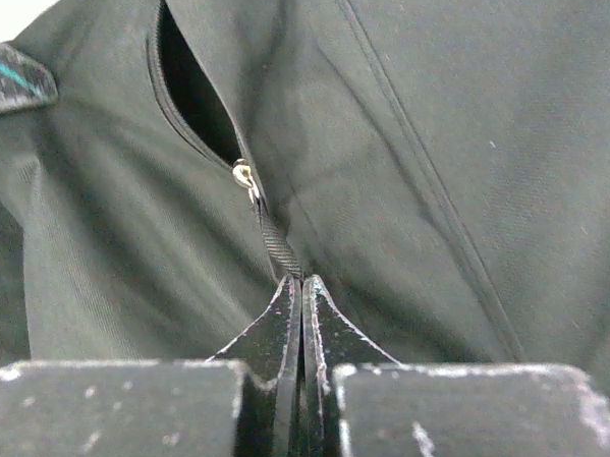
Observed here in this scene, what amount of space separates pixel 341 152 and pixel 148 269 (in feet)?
0.29

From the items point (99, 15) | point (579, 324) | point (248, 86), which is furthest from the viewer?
point (99, 15)

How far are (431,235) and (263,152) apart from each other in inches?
2.62

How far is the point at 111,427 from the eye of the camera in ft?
0.10

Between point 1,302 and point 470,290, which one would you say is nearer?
point 470,290

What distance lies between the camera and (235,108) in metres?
0.16

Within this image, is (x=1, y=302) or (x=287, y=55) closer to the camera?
(x=287, y=55)

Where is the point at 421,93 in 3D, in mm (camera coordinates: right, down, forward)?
(39, -45, 147)

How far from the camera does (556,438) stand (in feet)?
0.10

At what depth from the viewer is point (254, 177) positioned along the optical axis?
159 millimetres

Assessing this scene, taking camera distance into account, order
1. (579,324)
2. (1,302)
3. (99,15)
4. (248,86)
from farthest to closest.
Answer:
(1,302)
(99,15)
(248,86)
(579,324)

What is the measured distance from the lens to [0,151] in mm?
193

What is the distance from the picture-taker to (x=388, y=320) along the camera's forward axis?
0.15m

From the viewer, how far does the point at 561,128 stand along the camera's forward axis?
0.450 ft

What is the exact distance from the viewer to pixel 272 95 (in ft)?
0.54

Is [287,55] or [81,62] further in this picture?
[81,62]

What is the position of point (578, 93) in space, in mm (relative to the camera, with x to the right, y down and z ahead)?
(85, -42, 136)

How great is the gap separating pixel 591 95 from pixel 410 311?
89mm

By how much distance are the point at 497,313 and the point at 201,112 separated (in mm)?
133

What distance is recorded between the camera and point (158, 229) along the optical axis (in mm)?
177

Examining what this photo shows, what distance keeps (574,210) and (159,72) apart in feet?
0.51

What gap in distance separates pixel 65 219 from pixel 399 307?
0.14 metres

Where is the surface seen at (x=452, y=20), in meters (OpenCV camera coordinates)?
(0.048, -0.068, 0.144)
